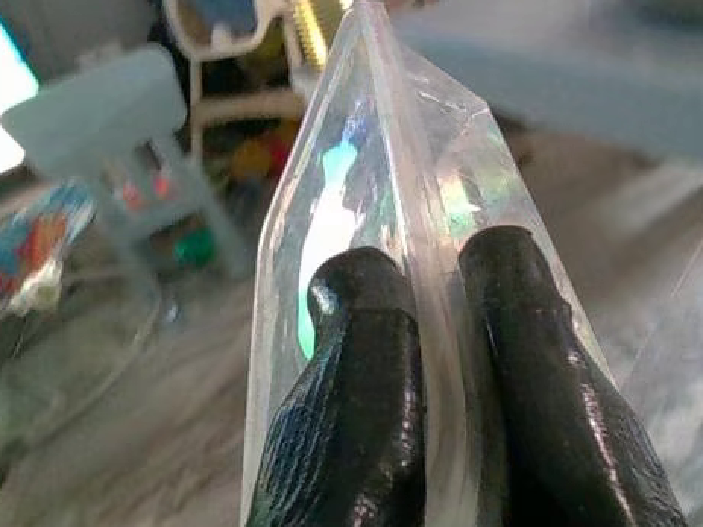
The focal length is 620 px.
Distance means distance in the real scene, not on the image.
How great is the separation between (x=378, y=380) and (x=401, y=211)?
4.6 centimetres

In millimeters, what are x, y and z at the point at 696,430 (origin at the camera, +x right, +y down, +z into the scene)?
(522, 253, 911)

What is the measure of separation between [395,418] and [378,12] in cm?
13.0

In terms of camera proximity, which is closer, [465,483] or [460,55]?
[465,483]

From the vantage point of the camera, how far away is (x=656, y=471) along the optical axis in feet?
0.20

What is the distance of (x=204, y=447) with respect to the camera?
1.21 metres

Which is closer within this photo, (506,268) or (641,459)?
(641,459)

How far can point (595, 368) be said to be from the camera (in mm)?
69

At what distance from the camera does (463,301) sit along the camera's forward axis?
89 mm

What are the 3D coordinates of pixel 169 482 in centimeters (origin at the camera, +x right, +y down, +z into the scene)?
(-33.2, 40.0, 116.8)

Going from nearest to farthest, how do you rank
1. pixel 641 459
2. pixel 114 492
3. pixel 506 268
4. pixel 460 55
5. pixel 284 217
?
1. pixel 641 459
2. pixel 506 268
3. pixel 284 217
4. pixel 460 55
5. pixel 114 492

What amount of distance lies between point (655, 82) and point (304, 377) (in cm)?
26.6

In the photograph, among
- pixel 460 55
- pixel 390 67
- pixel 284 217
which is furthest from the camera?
pixel 460 55

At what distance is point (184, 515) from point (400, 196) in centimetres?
112.2

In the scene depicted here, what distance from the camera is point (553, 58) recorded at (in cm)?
32.7

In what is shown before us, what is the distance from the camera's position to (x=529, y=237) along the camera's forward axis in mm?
93

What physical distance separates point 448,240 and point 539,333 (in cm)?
3.3

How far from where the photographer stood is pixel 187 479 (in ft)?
3.81

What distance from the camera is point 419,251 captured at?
0.320 ft

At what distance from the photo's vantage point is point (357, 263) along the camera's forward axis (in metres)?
0.09

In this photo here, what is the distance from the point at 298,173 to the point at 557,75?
0.19 meters

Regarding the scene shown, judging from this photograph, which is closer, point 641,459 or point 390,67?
point 641,459

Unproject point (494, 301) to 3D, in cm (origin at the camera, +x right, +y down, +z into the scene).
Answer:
(1.9, 0.5, 8.0)
